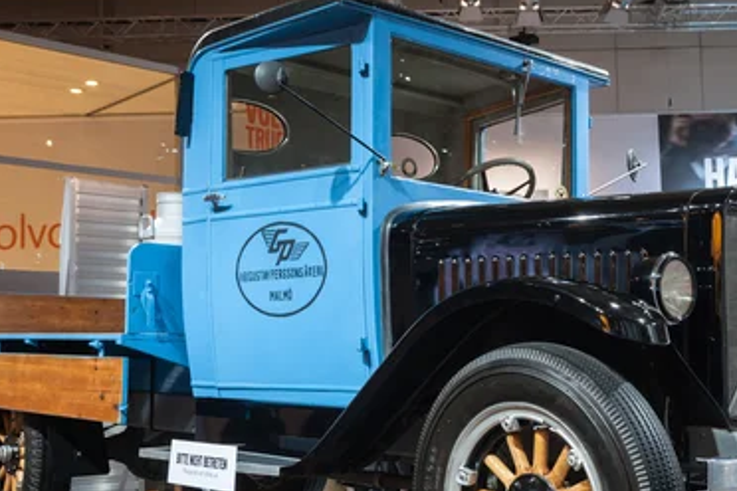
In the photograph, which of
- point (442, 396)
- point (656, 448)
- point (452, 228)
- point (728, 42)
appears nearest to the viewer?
point (656, 448)

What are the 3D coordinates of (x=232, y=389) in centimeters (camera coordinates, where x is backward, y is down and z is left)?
(-379, 54, 50)

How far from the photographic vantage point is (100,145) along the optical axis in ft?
36.5

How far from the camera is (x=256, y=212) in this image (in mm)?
3705

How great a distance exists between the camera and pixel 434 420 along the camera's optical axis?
2.63 meters

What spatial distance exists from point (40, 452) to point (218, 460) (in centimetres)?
127

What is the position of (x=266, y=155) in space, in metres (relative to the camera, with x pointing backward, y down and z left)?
(-3.83, -0.33, 0.38)

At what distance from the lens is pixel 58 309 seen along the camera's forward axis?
5042 millimetres

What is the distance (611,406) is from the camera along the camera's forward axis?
225 centimetres

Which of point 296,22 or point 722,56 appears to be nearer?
point 296,22

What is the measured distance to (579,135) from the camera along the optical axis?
422 centimetres

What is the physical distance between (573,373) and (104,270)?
4477 millimetres

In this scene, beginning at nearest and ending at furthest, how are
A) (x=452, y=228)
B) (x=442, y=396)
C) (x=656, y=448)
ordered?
(x=656, y=448) < (x=442, y=396) < (x=452, y=228)

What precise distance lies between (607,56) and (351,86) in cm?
1082

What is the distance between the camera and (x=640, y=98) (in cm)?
1349

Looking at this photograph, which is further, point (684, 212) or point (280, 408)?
point (280, 408)

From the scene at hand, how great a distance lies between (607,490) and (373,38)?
1846 millimetres

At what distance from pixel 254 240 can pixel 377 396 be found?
0.98m

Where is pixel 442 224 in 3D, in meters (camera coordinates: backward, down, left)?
(-3.24, -0.07, -0.24)

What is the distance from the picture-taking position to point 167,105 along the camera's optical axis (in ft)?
37.4

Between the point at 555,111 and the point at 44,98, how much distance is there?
7.97 metres

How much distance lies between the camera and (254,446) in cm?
372
